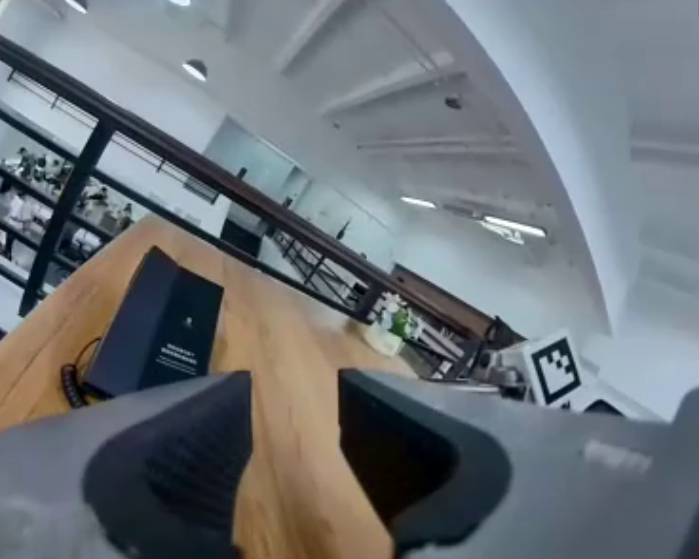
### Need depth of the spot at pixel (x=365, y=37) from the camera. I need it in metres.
It's roughly 2.696 metres from the lens.

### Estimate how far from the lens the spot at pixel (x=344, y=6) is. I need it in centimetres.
About 232.0 centimetres from the camera.

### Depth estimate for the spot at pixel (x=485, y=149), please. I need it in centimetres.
That's 341.0 centimetres.

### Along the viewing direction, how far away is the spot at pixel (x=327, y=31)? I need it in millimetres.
Close to 2847 millimetres.

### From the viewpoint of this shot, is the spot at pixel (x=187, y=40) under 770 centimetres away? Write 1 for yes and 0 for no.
1

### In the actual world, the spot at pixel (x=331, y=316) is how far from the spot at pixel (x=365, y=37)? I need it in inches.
The distance is about 134.3 inches.

